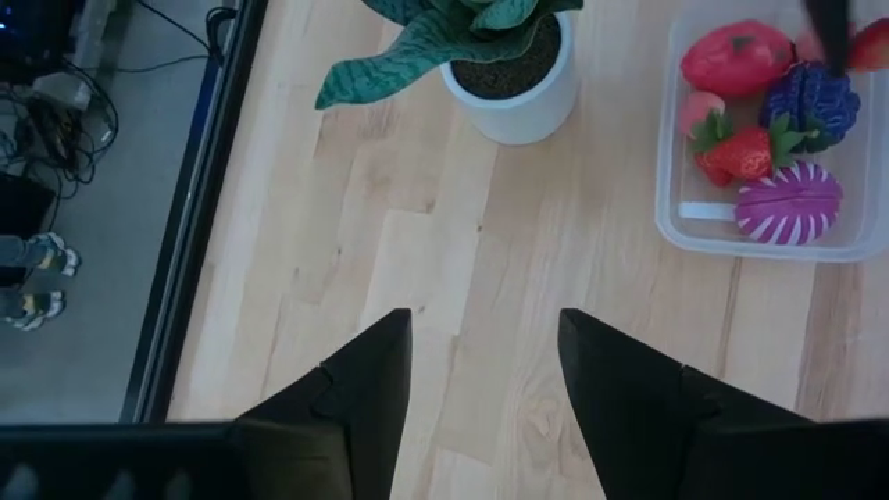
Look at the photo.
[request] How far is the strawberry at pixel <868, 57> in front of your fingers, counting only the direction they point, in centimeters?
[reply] ~15.3 centimeters
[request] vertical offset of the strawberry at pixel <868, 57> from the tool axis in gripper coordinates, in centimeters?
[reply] 7.2 centimeters up
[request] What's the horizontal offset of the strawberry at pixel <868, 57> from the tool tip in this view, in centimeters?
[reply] 20.4 centimeters to the right
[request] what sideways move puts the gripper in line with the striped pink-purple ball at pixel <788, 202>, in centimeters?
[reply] 19.8 centimeters to the right
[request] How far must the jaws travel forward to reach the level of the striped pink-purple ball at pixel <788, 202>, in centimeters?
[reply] ~17.2 centimeters
